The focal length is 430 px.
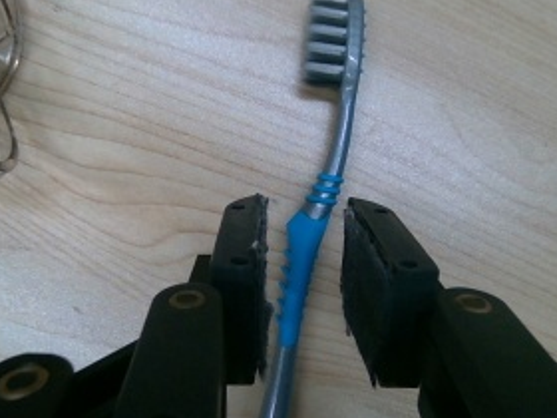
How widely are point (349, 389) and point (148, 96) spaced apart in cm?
11.0

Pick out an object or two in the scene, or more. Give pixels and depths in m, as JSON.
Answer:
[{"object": "toothbrush", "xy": [317, 227], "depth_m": 0.120}]

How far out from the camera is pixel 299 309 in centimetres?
11.9

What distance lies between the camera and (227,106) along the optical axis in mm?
136

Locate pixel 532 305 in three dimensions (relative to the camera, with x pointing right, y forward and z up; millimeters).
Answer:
(80, 137, -31)

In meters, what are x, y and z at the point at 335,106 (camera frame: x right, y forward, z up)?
(0.018, 0.138, 0.032)

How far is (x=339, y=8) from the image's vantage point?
13.2cm

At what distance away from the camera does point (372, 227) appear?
0.09 m

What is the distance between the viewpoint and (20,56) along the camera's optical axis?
133 mm

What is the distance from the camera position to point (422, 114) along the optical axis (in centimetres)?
13.9

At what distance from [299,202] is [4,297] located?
0.10 meters

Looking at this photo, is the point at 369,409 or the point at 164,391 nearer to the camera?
the point at 164,391

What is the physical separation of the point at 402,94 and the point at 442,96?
13 mm

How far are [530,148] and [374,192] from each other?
0.05 meters

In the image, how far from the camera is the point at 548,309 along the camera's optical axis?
137mm

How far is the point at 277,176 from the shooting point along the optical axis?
5.33 inches

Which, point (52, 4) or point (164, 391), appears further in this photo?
point (52, 4)
